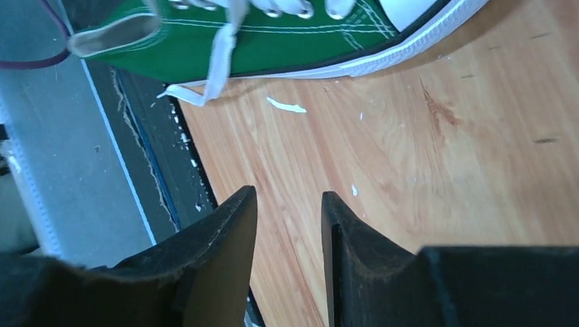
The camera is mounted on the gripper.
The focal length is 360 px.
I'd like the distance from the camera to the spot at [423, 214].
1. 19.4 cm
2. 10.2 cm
1. 19.4 cm
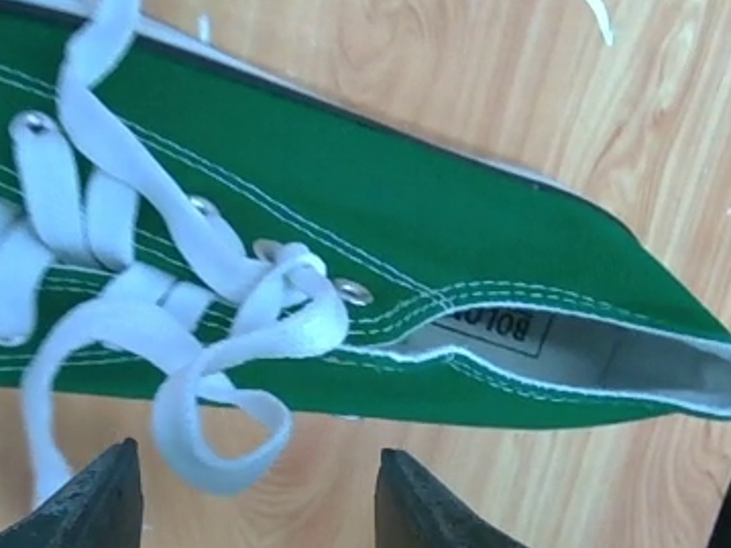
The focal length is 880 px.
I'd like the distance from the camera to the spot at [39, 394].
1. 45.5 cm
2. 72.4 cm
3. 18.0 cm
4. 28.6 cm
3. 18.0 cm
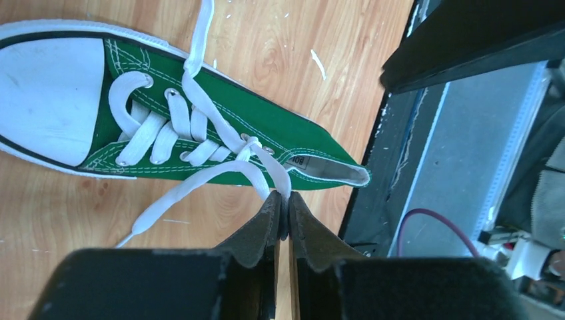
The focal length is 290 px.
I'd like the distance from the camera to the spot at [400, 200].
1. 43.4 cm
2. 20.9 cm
1. 43.4 cm
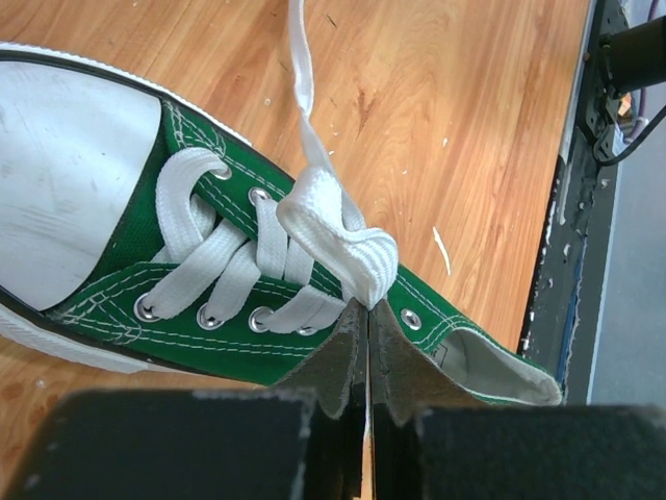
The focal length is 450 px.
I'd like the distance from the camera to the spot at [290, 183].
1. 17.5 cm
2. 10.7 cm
1. 17.5 cm
